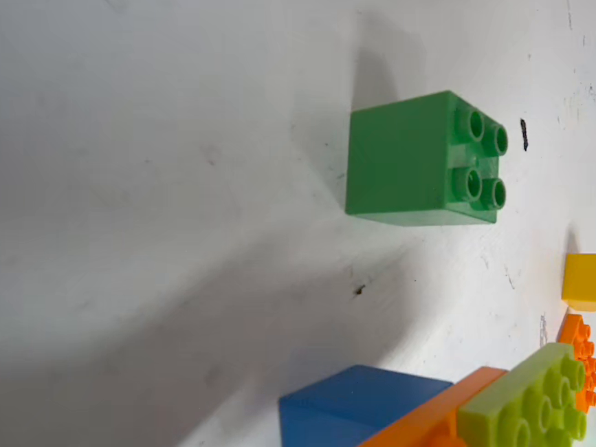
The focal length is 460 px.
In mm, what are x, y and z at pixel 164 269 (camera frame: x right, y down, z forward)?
(-27, 10, 115)

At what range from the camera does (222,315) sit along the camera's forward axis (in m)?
0.12

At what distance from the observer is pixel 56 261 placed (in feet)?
0.34

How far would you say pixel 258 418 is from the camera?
129 millimetres

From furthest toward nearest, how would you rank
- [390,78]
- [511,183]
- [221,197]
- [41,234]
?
[511,183]
[390,78]
[221,197]
[41,234]

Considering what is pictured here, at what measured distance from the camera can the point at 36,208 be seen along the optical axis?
0.10m

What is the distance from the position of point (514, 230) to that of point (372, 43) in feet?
0.42

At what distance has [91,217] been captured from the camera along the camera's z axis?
0.11 metres

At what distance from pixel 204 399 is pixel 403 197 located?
71 mm

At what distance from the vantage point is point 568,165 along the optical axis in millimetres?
285

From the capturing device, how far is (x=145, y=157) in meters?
0.11

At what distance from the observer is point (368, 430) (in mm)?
113

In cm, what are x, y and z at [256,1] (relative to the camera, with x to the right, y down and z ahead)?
(-0.9, -5.3, 13.2)

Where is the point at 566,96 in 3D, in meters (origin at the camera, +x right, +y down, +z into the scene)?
(0.180, -0.083, 0.284)

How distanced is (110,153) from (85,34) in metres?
0.02

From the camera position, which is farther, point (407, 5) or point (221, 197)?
point (407, 5)

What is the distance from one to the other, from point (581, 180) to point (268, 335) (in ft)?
0.93

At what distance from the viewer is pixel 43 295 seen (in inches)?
3.99

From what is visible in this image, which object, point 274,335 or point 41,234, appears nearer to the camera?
point 41,234

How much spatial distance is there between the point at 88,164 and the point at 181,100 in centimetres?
2.4

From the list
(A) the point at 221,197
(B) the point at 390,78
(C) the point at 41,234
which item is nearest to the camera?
(C) the point at 41,234

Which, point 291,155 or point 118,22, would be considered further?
point 291,155
